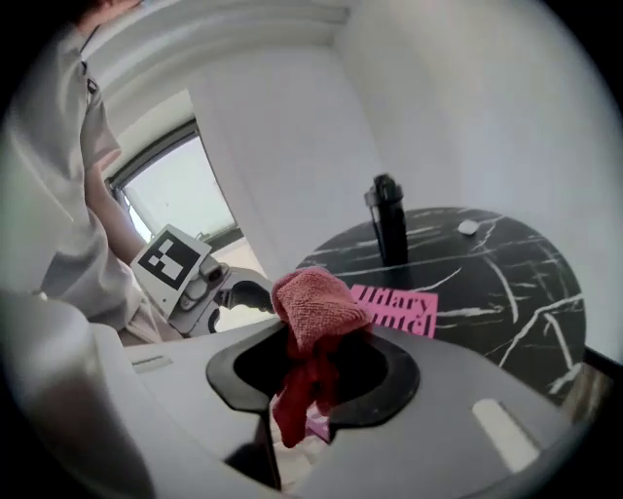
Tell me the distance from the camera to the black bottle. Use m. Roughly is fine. 0.30
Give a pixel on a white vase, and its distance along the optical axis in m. No white vase in this image.
